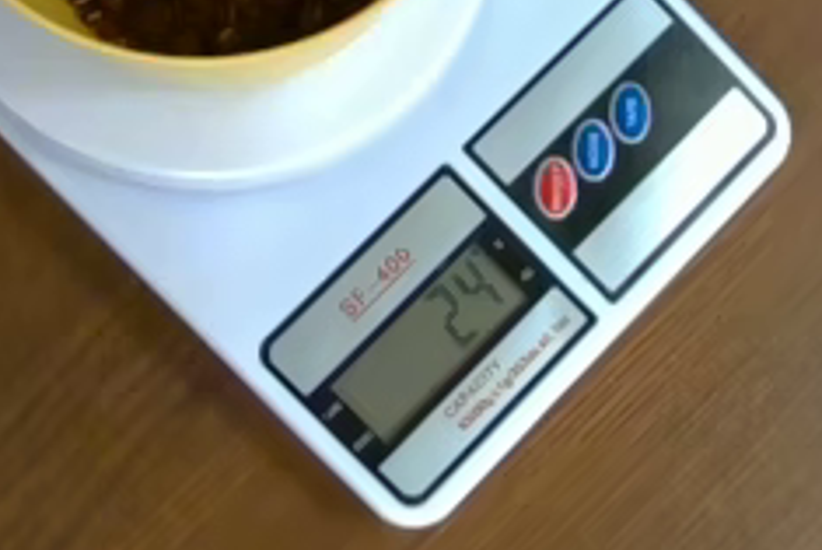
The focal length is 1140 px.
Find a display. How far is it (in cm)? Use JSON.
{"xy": [463, 306], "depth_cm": 28.8}
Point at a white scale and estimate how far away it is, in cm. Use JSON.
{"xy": [411, 222], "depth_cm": 28.7}
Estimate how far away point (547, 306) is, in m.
0.291
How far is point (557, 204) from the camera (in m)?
0.294
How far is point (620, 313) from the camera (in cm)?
29.5
